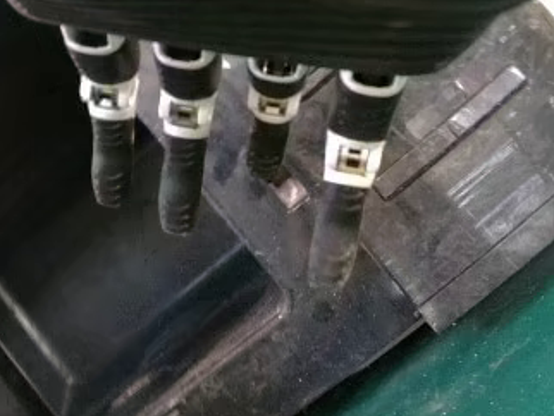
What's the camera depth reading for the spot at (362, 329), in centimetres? 24.2cm
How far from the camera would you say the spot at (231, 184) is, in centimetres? 24.4cm
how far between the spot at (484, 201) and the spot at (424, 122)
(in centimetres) 3.3cm
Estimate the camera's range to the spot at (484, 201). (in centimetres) 20.4cm
